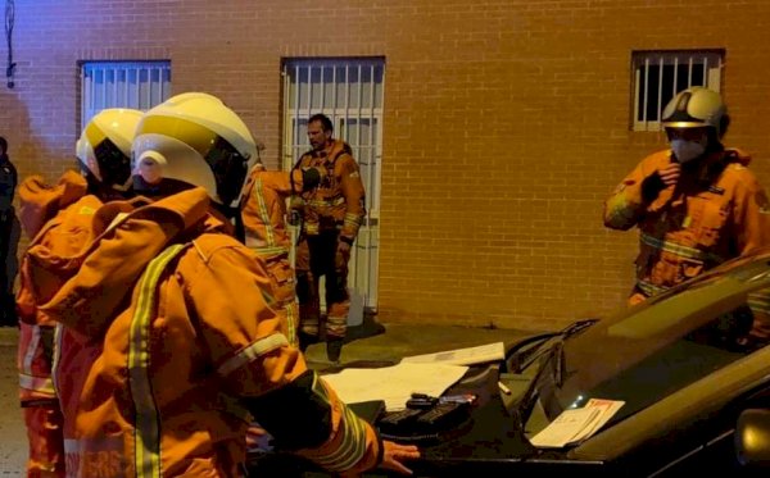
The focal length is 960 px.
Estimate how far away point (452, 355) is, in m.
3.31
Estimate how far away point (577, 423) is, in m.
2.35
